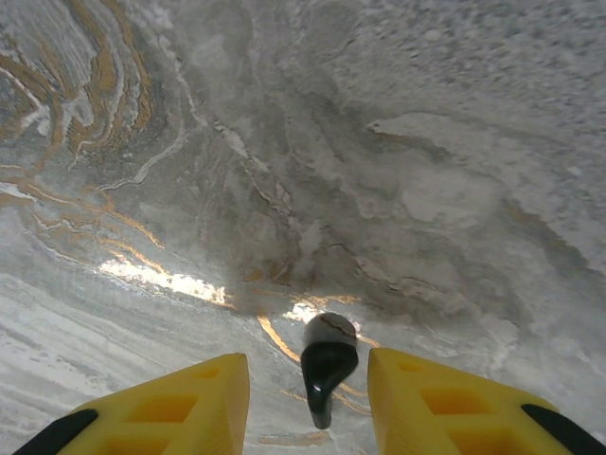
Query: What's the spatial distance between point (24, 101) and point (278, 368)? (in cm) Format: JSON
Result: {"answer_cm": 10.2}
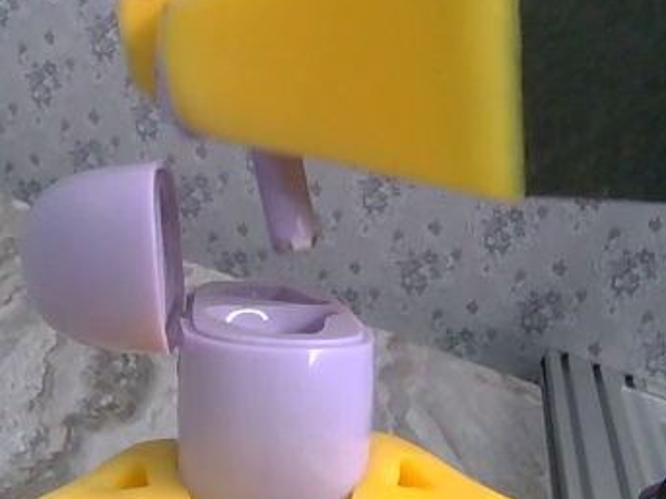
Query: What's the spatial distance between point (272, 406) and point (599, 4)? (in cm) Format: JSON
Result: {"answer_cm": 4.6}
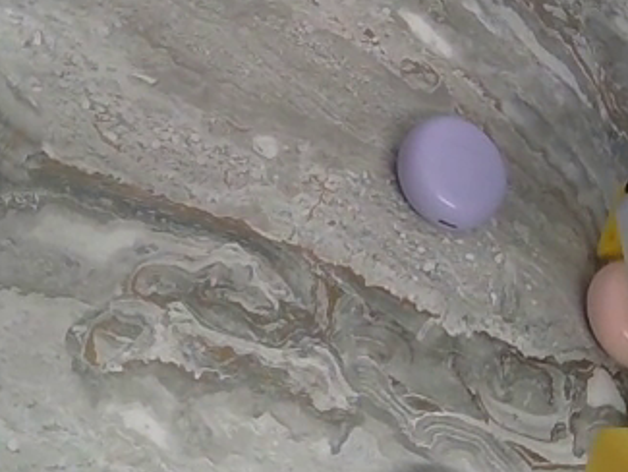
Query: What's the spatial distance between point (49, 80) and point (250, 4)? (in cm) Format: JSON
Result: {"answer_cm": 9.6}
